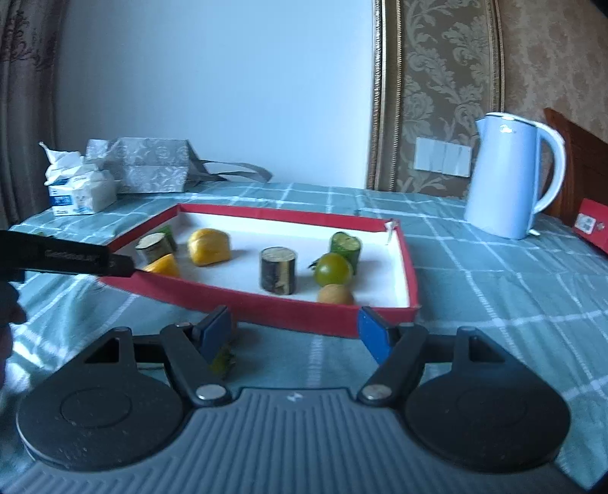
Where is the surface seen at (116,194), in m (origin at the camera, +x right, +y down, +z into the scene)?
(-0.387, -0.103, 0.529)

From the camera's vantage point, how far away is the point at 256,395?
0.056 m

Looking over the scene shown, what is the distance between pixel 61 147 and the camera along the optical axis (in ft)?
2.810

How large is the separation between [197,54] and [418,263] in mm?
834

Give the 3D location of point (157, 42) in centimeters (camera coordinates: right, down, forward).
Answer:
(-44.8, -65.8, 68.3)

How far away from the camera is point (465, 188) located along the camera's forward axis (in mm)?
701

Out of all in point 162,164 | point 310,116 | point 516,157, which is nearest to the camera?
point 516,157

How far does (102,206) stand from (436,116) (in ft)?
2.726

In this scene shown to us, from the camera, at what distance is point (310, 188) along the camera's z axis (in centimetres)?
63.3

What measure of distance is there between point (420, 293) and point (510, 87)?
842mm

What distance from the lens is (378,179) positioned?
715 mm

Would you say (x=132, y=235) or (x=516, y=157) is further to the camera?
(x=516, y=157)

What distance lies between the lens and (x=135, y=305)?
0.231m

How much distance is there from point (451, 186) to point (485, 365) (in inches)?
30.78

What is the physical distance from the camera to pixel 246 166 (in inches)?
25.67

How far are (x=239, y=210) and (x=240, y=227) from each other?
0.024m

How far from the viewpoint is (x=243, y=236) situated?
37.3 cm

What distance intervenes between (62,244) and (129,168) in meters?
0.506

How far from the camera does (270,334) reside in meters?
0.211

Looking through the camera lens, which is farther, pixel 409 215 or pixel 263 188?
pixel 263 188

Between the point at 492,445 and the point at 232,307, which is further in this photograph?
the point at 232,307

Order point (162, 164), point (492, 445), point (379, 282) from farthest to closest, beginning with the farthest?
1. point (162, 164)
2. point (379, 282)
3. point (492, 445)

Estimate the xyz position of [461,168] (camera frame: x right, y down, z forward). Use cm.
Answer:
(47.2, -20.5, 67.5)
